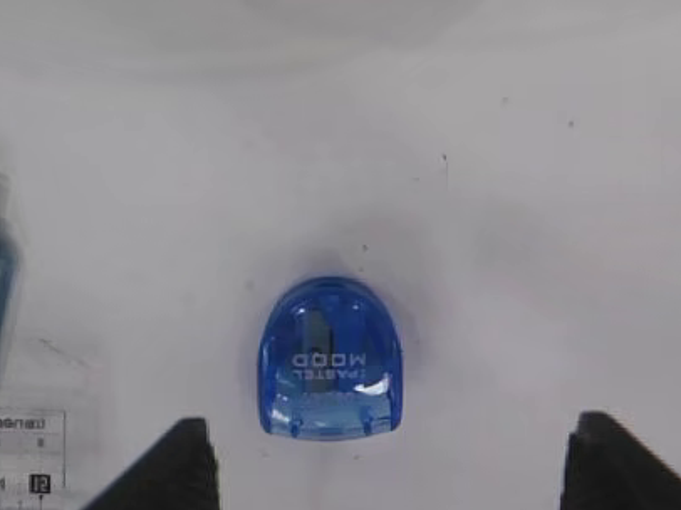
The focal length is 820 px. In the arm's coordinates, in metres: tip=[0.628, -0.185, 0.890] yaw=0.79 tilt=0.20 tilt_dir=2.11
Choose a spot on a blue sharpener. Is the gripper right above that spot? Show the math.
Blue sharpener: pixel (332, 361)
Where the gripper would land: (364, 287)
Offset right in the image: about -0.007 m
Offset up in the image: about -0.017 m
Image right, in the arm's axes = (cos(yaw), sin(yaw)) = (cos(0.79), sin(0.79)) = (0.704, 0.710)
Image up, in the arm's axes = (-sin(yaw), cos(yaw)) = (-0.710, 0.704)
Move = offset right * image right + offset up * image up = -0.007 * (0.704, 0.710) + (-0.017) * (-0.710, 0.704) = (0.007, -0.017) m
New position = tip + move = (0.628, -0.185) + (0.007, -0.017) = (0.635, -0.202) m
Length of the move = sqrt(0.007^2 + (-0.017)^2) = 0.018 m
Lined up (within 0.02 m)? 0.018 < 0.02, so yes
